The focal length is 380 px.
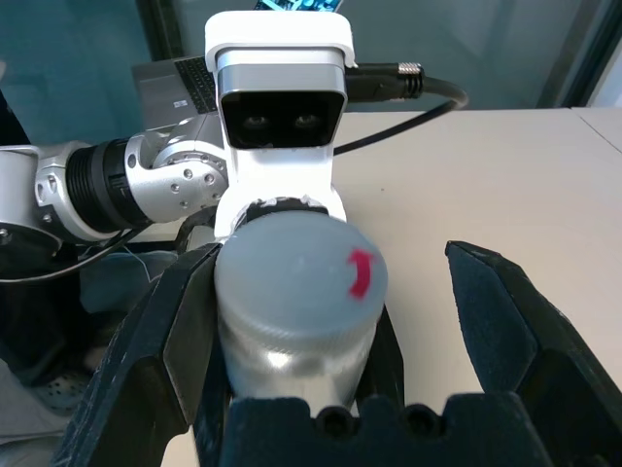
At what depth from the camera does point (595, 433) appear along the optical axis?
0.218 feet

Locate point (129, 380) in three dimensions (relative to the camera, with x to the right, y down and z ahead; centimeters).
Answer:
(-3.3, 2.8, 7.1)

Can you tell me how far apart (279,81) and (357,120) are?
53.0 cm

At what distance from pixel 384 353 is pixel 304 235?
0.054 m

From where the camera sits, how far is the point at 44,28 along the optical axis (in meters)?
0.891

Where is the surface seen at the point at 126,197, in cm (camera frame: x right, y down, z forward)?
(-10.2, -2.1, 21.8)

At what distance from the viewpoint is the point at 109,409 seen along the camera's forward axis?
66mm

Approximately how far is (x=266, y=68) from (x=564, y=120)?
673 mm

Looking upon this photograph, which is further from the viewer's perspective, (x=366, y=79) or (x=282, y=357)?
(x=366, y=79)

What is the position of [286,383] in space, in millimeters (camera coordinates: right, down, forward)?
(-5, 42, 108)

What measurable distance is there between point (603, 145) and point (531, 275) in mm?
328

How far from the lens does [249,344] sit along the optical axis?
10.3 centimetres

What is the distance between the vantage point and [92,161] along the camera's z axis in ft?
0.709

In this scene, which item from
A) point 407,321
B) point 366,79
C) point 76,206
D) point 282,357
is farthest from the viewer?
point 407,321

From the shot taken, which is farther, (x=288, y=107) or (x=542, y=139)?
(x=542, y=139)

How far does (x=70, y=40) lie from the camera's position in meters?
0.913

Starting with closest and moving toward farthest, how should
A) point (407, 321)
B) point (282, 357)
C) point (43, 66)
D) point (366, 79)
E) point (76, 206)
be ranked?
point (282, 357), point (366, 79), point (76, 206), point (407, 321), point (43, 66)

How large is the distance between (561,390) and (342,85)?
9.8cm

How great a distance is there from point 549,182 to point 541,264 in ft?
0.522

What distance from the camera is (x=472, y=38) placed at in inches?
40.78

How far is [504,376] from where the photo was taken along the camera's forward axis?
0.087m

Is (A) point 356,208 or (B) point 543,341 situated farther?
(A) point 356,208

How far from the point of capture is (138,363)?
0.241 feet
